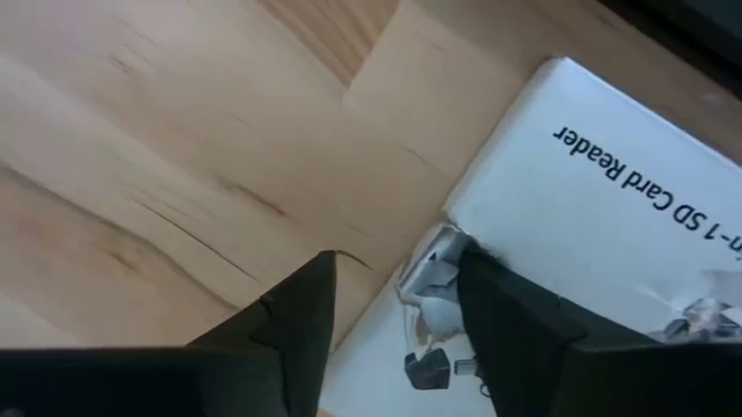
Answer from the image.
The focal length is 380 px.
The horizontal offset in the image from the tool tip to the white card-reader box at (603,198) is 4.5 centimeters to the right.
